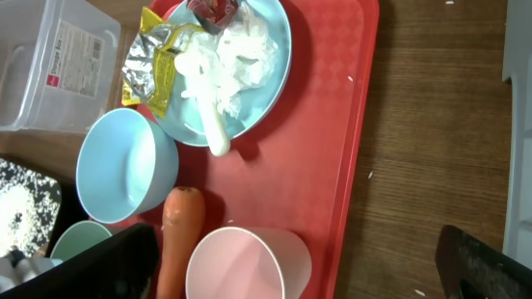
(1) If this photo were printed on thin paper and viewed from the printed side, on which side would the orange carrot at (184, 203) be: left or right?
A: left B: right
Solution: A: left
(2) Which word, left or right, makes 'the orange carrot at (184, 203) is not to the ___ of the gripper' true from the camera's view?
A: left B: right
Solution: B: right
